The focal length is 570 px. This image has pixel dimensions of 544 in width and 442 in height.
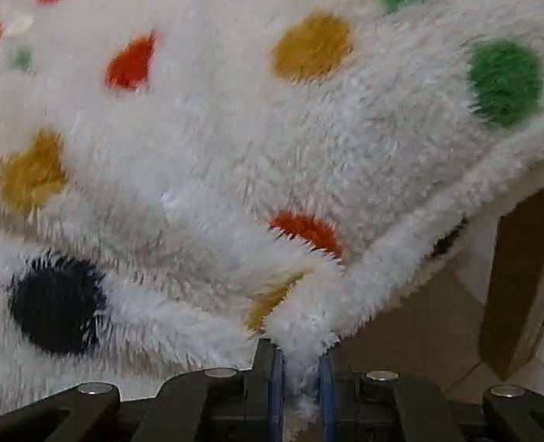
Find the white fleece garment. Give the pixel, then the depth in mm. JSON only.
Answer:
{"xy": [240, 92], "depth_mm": 214}

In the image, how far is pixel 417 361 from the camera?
0.916 meters

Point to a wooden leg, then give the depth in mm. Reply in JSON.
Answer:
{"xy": [543, 263], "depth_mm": 572}

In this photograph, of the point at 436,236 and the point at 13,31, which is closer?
the point at 436,236

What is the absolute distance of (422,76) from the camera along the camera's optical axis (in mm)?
206

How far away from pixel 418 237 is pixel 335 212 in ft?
0.109

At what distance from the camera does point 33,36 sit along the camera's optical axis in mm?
286

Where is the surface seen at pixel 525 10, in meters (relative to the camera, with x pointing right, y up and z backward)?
(0.104, 0.086, -0.210)

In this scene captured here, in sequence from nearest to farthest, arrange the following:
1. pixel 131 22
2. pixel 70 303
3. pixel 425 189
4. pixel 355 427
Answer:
pixel 355 427 < pixel 70 303 < pixel 425 189 < pixel 131 22

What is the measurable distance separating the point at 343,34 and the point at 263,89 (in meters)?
0.038

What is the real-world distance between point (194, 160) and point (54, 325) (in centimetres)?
7.4

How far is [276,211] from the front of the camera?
0.195 metres

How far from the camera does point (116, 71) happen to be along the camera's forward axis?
240mm

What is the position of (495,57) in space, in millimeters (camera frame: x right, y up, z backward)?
(87, 64, -208)

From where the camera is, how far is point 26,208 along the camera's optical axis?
200mm

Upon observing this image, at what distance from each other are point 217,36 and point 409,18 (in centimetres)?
8.0

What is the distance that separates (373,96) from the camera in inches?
8.00

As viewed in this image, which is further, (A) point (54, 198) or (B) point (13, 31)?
(B) point (13, 31)

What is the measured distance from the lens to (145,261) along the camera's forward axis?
185 mm
